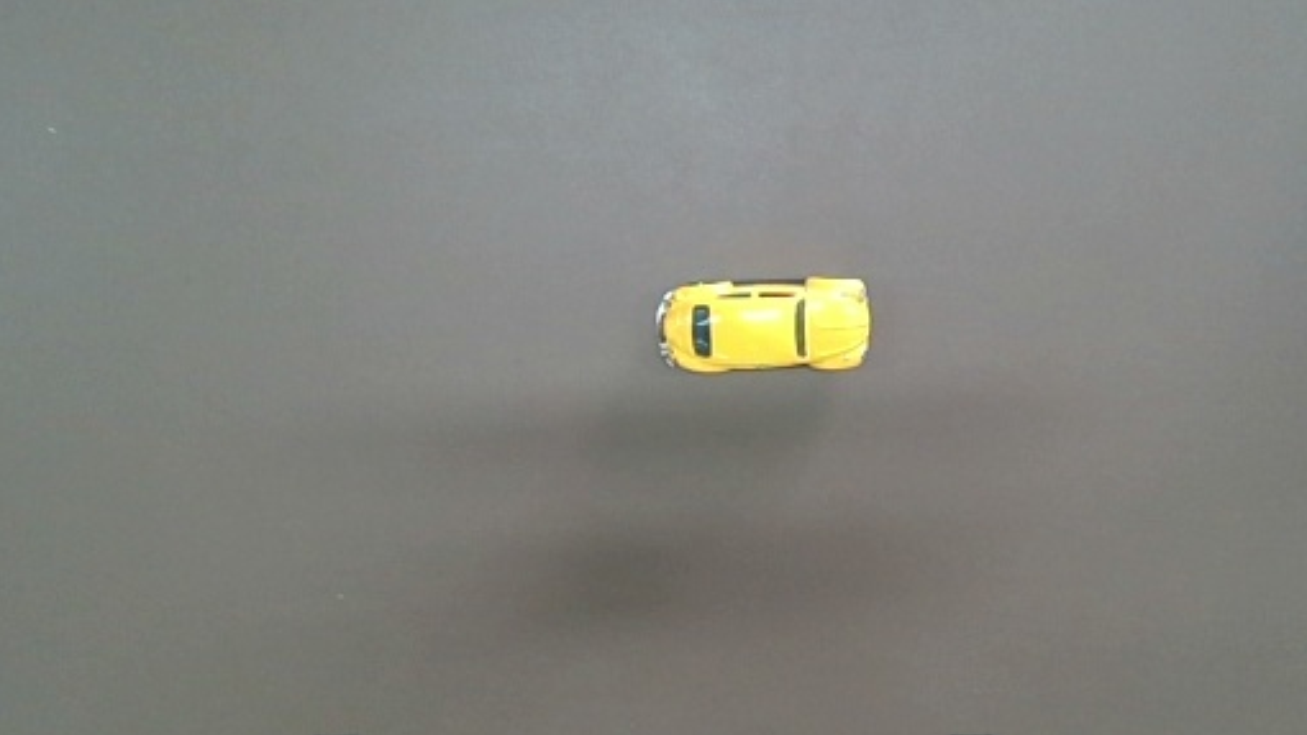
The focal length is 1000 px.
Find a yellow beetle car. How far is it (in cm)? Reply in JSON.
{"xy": [716, 326], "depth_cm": 49.4}
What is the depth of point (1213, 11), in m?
0.51
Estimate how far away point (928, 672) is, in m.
0.56
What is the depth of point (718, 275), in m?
0.52
